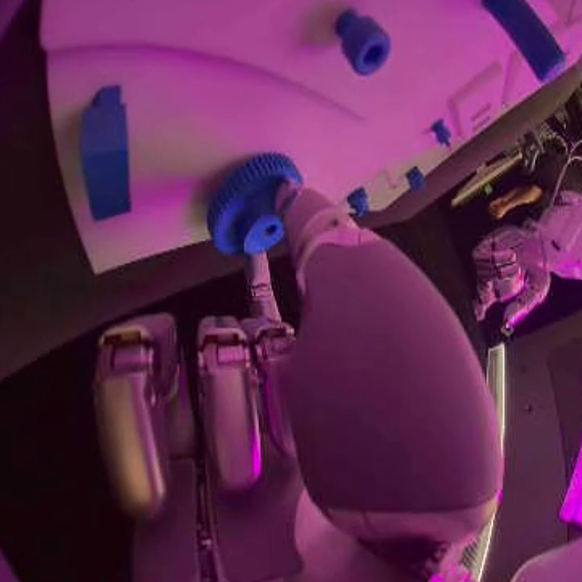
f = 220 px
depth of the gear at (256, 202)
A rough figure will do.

12 centimetres.

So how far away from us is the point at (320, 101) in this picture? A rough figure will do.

9 centimetres.

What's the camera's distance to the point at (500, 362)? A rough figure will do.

163 centimetres.

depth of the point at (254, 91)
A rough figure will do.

7 centimetres.

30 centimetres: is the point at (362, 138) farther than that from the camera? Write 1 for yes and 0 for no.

0

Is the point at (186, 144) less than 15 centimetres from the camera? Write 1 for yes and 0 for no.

1

